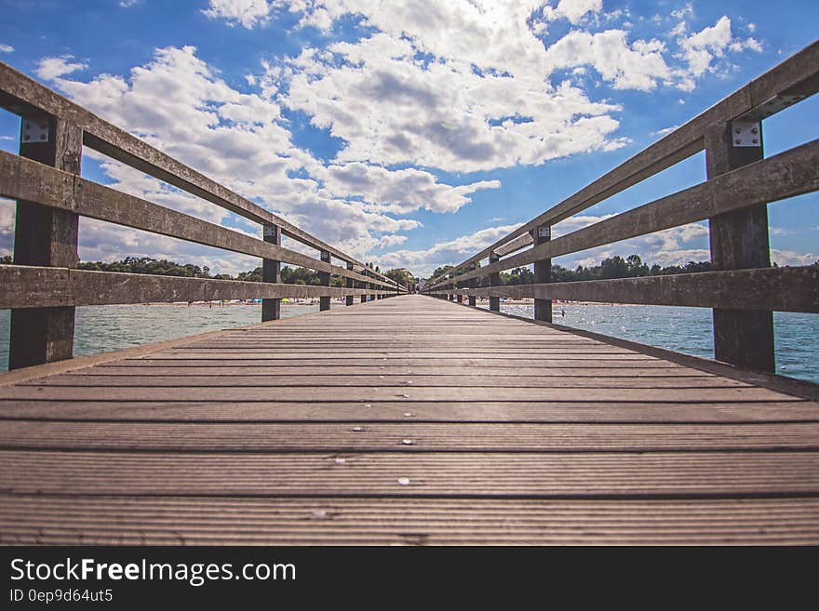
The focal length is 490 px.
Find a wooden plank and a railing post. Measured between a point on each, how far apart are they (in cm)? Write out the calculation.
Wooden plank: at (372, 380), depth ~ 178.3 cm
Railing post: at (46, 245), depth ~ 187.0 cm
Gap across the image ~ 134.3 cm
Depth gap = 187.0 - 178.3 = 8.7 cm
Total distance = sqrt(gap across the image**2 + depth gap**2) = sqrt(134.3**2 + 8.7**2) = 134.6 cm
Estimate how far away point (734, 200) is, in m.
1.942
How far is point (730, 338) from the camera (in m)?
2.049
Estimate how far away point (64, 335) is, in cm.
198.5
